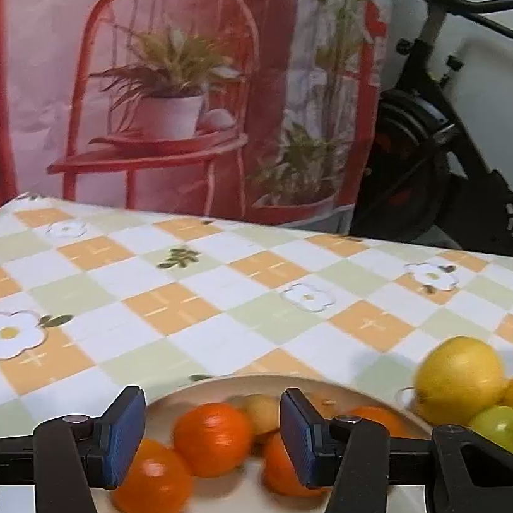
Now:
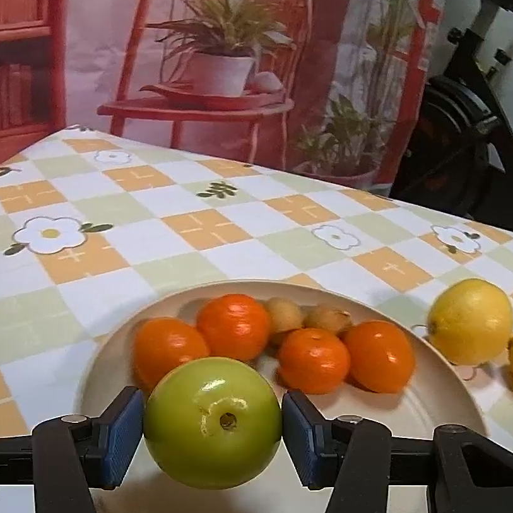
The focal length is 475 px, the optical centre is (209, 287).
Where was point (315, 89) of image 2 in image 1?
[268, 120]
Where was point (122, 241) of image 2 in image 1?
[84, 335]
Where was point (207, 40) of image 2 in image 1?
[153, 84]
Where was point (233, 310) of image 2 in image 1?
[210, 424]
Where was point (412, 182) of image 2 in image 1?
[375, 200]
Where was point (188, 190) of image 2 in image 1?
[149, 261]
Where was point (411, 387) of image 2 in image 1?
hidden
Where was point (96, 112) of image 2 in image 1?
[46, 171]
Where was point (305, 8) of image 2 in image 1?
[250, 38]
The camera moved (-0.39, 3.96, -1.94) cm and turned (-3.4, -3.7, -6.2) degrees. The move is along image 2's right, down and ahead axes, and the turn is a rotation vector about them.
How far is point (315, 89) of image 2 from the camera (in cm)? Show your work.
Same point in image 1: (268, 120)
Lens distortion: too large to triangulate
Depth ≈ 100.7 cm
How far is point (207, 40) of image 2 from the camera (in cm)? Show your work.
Same point in image 1: (153, 84)
Lens distortion: too large to triangulate
Depth ≈ 79.1 cm
